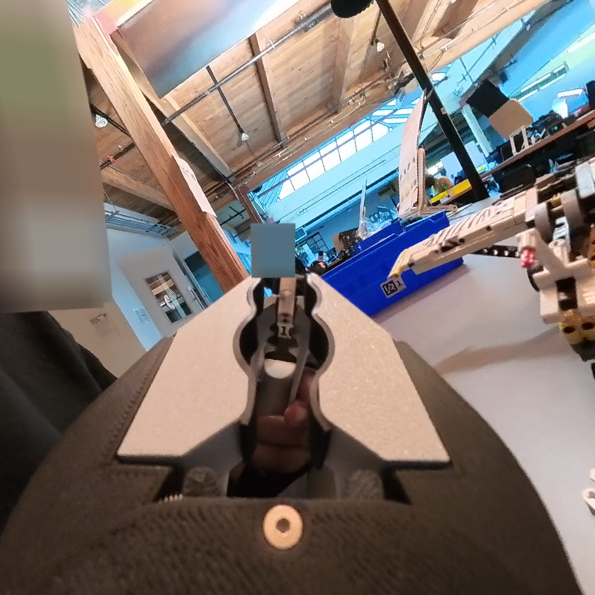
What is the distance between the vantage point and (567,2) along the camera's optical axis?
5200 mm

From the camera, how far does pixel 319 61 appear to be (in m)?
4.868

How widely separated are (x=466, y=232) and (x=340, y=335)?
0.839ft

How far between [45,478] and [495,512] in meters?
0.081

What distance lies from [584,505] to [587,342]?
0.273ft

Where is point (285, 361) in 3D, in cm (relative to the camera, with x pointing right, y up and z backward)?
(-1.0, -5.2, -25.4)

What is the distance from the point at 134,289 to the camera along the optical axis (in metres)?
4.556

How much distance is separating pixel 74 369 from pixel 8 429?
0.096 m

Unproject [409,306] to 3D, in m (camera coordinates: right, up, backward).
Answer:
(0.182, -0.017, -0.535)

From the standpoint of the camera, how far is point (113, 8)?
2.054m

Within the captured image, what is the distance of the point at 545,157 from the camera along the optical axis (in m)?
2.391

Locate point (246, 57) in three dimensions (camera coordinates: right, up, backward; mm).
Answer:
(-625, 2892, -3969)

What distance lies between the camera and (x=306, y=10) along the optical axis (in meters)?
3.696

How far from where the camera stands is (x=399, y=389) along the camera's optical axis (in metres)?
0.079

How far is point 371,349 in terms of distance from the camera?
0.091 meters

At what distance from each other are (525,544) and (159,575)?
0.056 metres

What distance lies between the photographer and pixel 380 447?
0.214 ft
